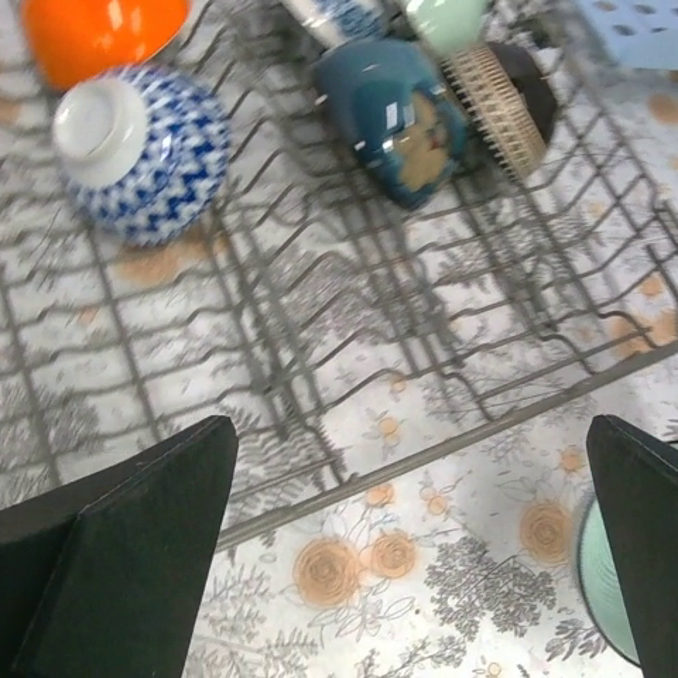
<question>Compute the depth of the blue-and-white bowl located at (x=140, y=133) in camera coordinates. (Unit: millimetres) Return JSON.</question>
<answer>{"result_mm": 343}</answer>
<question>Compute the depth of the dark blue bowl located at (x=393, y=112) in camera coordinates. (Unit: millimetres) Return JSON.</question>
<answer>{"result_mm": 368}</answer>
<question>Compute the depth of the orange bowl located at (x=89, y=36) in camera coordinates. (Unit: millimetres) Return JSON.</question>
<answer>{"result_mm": 384}</answer>
